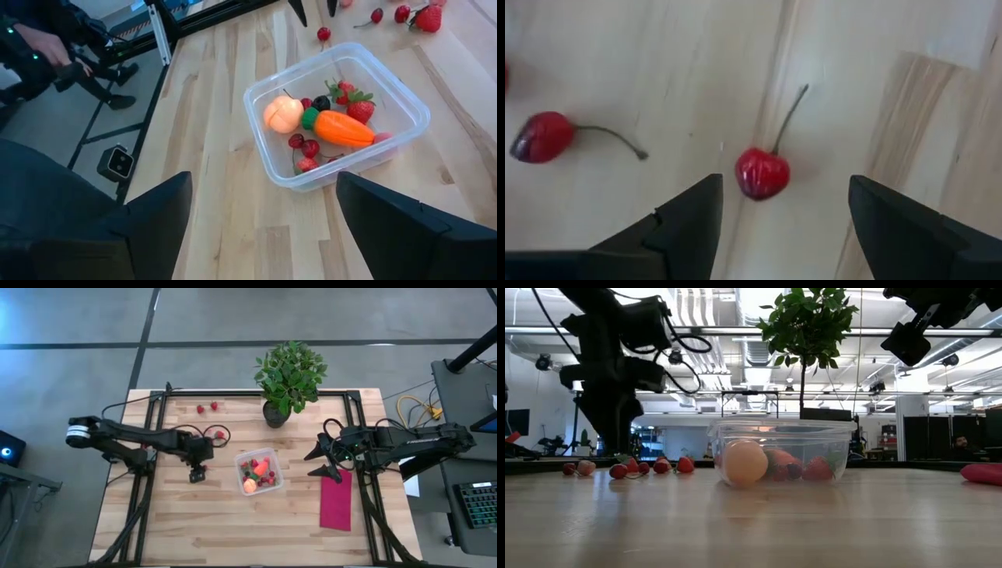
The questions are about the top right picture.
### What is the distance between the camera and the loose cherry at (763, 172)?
Roughly 0.135 metres.

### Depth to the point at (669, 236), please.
0.064 metres or so.

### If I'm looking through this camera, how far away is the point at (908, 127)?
0.153 metres.

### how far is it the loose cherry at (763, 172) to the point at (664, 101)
About 0.056 metres apart.

